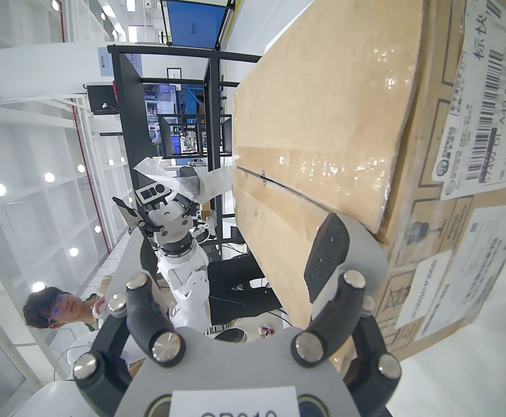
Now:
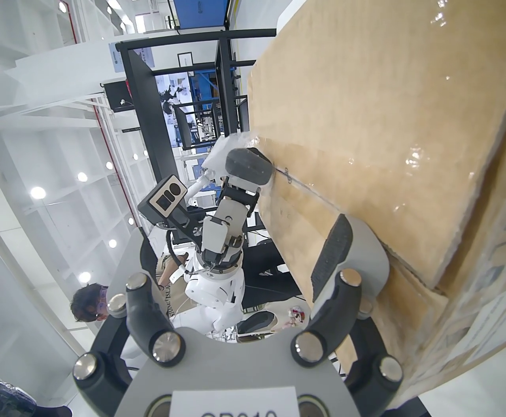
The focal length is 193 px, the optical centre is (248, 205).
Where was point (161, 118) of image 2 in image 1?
[144, 125]
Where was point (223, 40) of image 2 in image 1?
[214, 59]
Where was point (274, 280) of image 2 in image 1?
[246, 294]
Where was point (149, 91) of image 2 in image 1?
[135, 97]
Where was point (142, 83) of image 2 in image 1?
[129, 87]
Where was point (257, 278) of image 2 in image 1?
[229, 293]
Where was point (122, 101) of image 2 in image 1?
[104, 104]
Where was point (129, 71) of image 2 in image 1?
[118, 74]
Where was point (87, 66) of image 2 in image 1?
[73, 66]
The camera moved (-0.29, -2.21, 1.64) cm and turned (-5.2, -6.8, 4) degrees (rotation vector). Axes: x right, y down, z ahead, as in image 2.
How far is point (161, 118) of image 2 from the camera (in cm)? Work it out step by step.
Match in image 1: (144, 125)
Lens distortion: small
Without the rotation = (144, 125) rotated by (5.2, 6.8, -4) degrees = (163, 116)
Parallax in x = 163 - 161 = 2 px, too small to triangulate
Depth by eye ≈ 89.1 cm
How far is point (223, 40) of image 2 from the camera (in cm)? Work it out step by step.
Match in image 1: (214, 59)
Lens distortion: too large to triangulate
Depth by eye ≈ 63.0 cm
